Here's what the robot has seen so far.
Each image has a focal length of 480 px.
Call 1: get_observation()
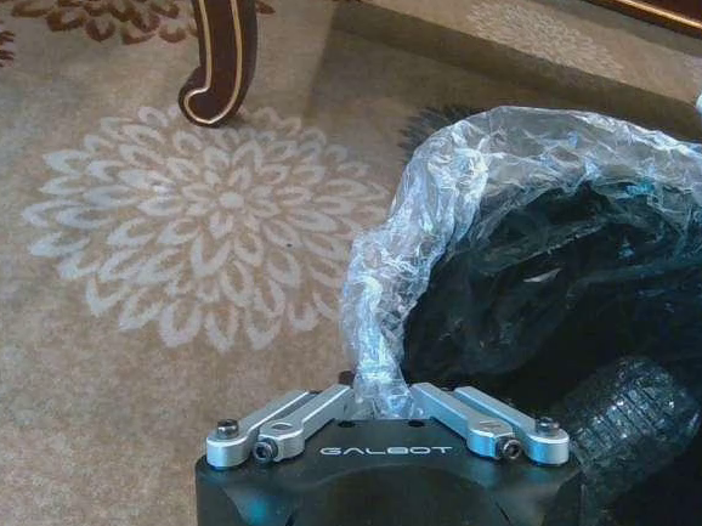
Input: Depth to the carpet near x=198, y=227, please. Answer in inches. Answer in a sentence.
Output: The carpet near x=198, y=227 has a depth from the camera of 23.6 in.
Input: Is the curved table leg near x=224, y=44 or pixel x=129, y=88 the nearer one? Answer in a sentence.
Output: Of the curved table leg near x=224, y=44 and pixel x=129, y=88, nearest the camera position is the curved table leg near x=224, y=44.
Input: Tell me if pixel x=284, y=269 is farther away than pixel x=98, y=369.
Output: Yes
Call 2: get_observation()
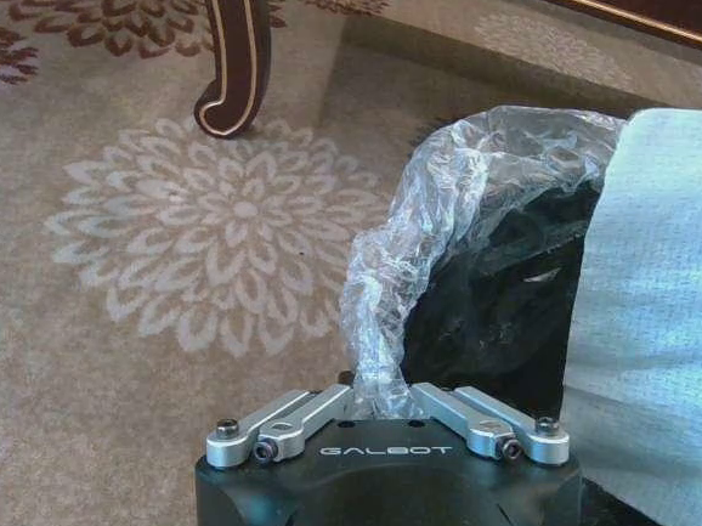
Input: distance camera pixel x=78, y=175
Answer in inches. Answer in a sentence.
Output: The estimated depth of pixel x=78, y=175 from the camera is 24.7 in.
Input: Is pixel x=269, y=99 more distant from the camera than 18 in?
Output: Yes
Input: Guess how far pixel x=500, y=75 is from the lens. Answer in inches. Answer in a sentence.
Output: The camera sees pixel x=500, y=75 at a depth of 45.5 in.
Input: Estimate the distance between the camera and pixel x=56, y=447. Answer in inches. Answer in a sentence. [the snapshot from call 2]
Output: Along the camera's viewing axis, pixel x=56, y=447 is 16.3 in out.
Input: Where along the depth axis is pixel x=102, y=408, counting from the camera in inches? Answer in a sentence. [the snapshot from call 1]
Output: The scene depth at pixel x=102, y=408 is 17.0 in.
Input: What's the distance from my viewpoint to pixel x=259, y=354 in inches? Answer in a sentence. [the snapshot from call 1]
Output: The distance from the camera to pixel x=259, y=354 is 20.0 in.
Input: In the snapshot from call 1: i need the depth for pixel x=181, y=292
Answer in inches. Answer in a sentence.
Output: Along the camera's viewing axis, pixel x=181, y=292 is 21.0 in out.
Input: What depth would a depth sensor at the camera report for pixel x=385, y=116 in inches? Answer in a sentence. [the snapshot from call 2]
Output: The camera is separated from pixel x=385, y=116 by 35.6 in.
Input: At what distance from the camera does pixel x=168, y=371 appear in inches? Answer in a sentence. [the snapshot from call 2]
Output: The camera sees pixel x=168, y=371 at a depth of 19.1 in.
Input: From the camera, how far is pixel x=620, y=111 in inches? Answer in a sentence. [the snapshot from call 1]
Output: Pixel x=620, y=111 lies at roughly 45.3 in from the camera.
